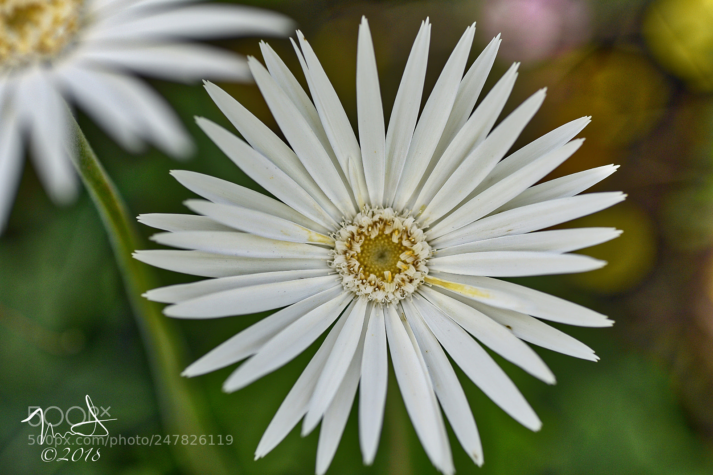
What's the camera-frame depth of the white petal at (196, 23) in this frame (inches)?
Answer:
5
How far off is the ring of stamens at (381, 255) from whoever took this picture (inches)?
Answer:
5
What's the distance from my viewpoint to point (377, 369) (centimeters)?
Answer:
11
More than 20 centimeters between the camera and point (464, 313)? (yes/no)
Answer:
no
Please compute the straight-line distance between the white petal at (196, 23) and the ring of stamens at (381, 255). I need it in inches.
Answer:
2
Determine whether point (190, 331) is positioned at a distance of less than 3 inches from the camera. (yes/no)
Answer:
no
